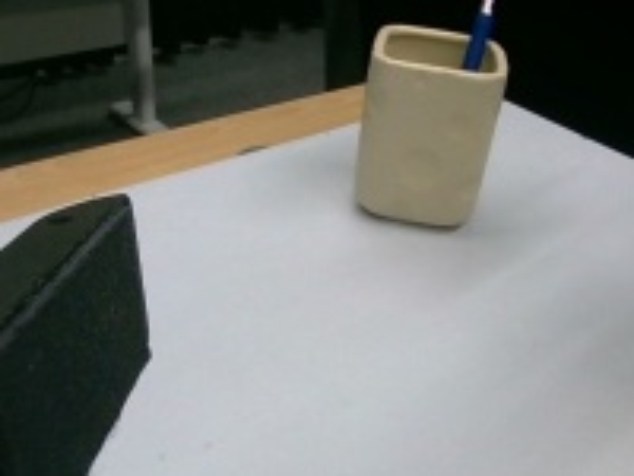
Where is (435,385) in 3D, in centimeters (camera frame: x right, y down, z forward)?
(5.8, 7.2, 33.1)

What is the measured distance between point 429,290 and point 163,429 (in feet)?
0.561

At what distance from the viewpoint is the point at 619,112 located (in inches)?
38.51

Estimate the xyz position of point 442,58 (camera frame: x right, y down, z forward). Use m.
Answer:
(0.083, -0.117, 0.450)

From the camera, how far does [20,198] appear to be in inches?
18.82

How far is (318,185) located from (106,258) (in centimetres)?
40.1

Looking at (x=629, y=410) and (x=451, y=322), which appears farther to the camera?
(x=451, y=322)

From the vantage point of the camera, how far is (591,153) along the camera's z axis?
56.6 cm

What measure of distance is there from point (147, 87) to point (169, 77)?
1.468 feet

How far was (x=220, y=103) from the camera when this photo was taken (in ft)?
7.099

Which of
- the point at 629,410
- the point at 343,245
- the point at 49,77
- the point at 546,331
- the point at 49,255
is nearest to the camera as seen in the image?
the point at 49,255

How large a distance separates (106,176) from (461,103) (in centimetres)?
26.3

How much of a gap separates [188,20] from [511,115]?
195.9 centimetres

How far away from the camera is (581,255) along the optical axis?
43.4cm

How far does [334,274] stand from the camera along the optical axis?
402 millimetres

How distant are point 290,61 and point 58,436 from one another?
2.519m

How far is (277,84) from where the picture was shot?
233.0 centimetres

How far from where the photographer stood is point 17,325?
0.071m

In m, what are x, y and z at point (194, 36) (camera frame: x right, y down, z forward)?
(-0.413, -0.689, 2.426)

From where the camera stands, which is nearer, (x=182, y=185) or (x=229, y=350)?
(x=229, y=350)

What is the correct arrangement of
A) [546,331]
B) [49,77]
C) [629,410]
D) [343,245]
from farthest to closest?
[49,77], [343,245], [546,331], [629,410]

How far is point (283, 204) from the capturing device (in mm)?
463

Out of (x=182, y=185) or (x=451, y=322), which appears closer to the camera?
(x=451, y=322)
